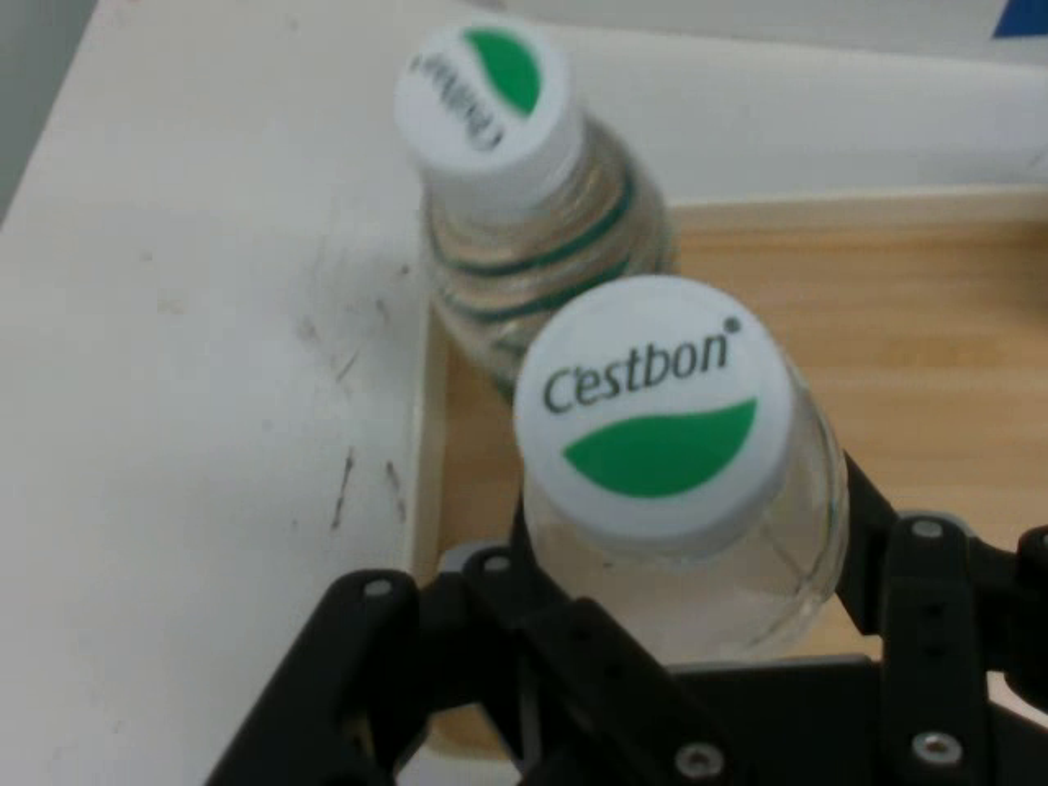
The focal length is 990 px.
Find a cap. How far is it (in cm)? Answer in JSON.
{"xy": [488, 115], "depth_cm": 16.1}
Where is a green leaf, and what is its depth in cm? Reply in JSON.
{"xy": [511, 69], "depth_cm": 16.2}
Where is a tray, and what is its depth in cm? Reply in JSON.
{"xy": [904, 302], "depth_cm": 34.1}
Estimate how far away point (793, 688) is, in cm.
11.4
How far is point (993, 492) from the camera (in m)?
0.319
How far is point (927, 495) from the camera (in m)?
0.321
